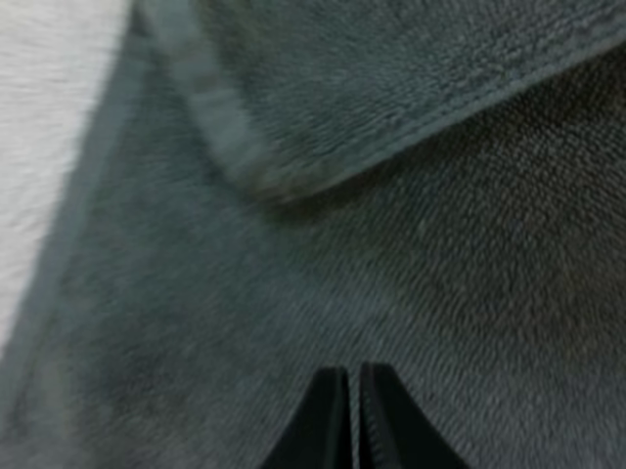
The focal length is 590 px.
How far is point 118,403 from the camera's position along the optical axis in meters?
0.211

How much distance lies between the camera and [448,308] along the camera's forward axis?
0.165m

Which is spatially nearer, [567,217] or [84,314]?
[567,217]

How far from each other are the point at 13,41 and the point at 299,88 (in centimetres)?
9.7

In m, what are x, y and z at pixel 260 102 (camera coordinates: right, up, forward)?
(-0.017, 0.040, 0.168)

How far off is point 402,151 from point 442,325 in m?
0.049

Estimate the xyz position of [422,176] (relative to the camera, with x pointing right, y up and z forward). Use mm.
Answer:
(27, 18, 159)

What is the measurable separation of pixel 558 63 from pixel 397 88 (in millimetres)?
39

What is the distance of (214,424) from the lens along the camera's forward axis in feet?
0.656

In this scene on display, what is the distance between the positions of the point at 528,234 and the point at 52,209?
15.0cm

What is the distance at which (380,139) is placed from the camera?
0.161 meters

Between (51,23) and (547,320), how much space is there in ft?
0.554

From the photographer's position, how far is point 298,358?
18.3 cm

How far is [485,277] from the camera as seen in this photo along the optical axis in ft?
0.524

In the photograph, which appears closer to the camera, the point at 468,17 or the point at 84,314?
the point at 468,17

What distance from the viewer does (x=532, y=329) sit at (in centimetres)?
15.9

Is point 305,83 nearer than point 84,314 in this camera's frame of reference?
Yes

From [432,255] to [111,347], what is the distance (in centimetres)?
11.7

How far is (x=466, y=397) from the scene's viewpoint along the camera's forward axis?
169mm

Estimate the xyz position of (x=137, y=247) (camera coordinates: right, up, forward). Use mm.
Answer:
(-59, -1, 194)

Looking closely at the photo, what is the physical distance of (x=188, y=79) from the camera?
174 millimetres
